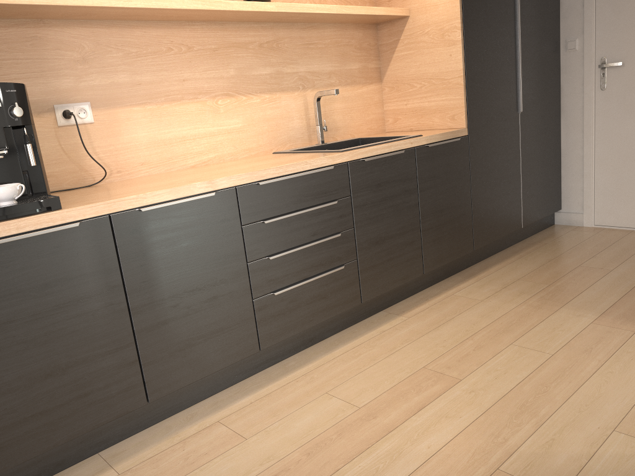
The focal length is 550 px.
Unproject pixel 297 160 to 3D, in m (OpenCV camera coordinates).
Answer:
(-0.09, -0.33, 2.37)

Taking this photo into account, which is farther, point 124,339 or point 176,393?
point 176,393

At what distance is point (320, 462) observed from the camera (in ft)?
5.61

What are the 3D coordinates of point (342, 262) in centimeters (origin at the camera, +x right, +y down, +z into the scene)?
(12, 11, 255)

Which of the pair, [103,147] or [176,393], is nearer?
[176,393]

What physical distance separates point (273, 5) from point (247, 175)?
0.93 metres

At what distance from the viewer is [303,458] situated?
5.69 ft

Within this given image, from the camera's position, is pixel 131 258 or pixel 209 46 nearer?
pixel 131 258

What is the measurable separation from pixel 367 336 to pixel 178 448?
103cm

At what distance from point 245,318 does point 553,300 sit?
61.3 inches

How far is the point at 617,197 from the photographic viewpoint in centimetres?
378

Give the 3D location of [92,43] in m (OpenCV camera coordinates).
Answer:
(-0.93, -0.80, 2.27)

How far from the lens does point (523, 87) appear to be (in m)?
3.52

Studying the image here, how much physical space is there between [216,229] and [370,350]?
0.88m

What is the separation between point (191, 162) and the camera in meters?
2.63

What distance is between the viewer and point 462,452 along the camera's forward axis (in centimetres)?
168

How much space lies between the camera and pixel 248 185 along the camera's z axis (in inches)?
84.6

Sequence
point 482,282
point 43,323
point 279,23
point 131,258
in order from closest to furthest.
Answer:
1. point 43,323
2. point 131,258
3. point 279,23
4. point 482,282

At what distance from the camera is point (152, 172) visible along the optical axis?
250 cm

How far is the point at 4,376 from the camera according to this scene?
1624 millimetres

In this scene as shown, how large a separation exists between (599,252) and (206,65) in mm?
2551

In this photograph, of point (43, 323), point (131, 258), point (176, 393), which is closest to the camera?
point (43, 323)

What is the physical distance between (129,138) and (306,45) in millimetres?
1169
